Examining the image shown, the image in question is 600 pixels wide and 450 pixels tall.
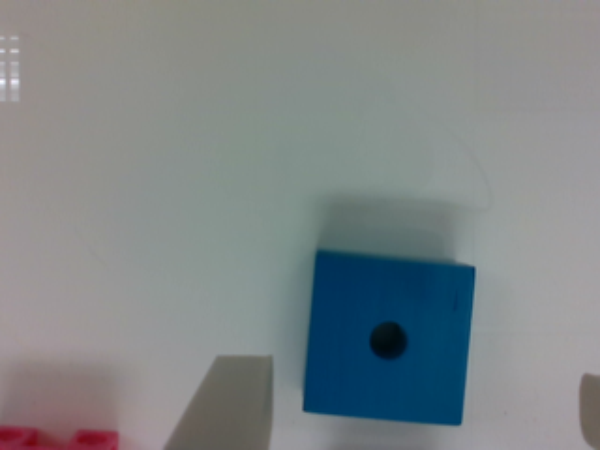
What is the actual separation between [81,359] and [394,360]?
14.7 centimetres

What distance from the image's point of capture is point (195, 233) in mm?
272

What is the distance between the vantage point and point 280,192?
0.889 feet

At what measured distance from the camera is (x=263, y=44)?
10.52 inches

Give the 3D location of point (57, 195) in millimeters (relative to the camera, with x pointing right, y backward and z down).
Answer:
(-114, -270, -13)

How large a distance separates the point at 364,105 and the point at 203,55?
3.08 inches

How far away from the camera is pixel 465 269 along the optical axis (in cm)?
24.6

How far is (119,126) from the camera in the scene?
0.269 metres

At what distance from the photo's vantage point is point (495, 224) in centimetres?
27.3

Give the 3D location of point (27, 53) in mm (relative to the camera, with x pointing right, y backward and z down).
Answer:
(-126, -267, -78)

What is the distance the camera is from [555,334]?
27.6 centimetres

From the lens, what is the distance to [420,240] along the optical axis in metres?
0.273

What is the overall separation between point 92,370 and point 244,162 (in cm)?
12.2

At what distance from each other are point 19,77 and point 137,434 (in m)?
0.176

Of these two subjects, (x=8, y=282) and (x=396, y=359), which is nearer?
(x=396, y=359)

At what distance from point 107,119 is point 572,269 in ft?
0.752

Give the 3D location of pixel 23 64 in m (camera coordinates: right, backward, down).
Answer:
(-0.128, -0.267, -0.073)

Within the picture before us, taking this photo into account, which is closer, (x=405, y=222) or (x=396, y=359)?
(x=396, y=359)

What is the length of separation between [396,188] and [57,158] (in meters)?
0.159

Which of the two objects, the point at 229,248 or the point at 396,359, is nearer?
the point at 396,359

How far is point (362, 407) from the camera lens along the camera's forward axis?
24.7cm
